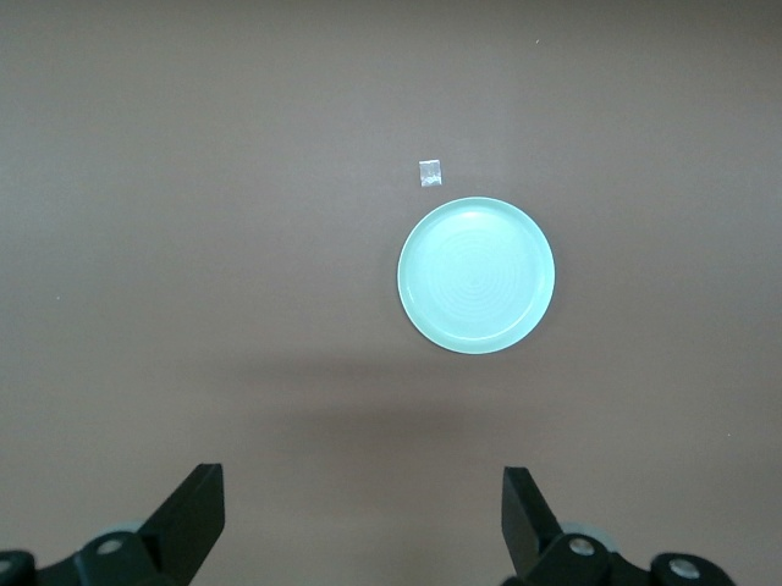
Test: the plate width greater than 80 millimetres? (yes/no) yes
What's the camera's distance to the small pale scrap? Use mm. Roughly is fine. 557 millimetres
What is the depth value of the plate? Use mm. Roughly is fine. 565 millimetres
